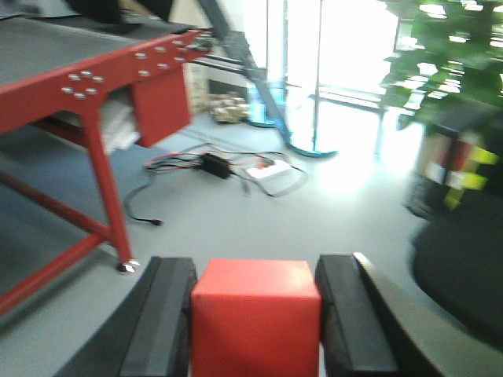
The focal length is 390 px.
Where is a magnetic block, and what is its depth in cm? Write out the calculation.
Pixel: (256, 318)
Edge pixels: (192, 317), (320, 317)
Size in the image = 320 - 192 = 128 px
Physical size ≈ 3.0 cm
Depth = focal length * physical size / size in the image = 390 * 3.0 / 128 = 9.1 cm
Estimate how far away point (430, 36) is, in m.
1.596
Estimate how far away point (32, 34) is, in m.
1.363
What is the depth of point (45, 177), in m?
2.044
